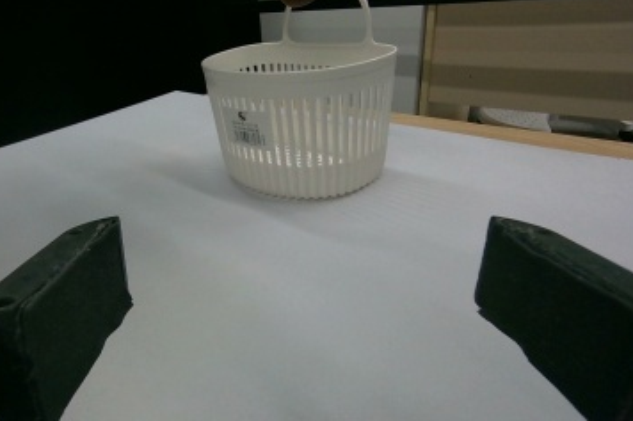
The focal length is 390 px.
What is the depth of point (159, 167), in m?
0.399
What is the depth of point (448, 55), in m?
1.319
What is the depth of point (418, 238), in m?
0.250
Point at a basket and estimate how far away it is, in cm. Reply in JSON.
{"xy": [301, 95], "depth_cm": 25.9}
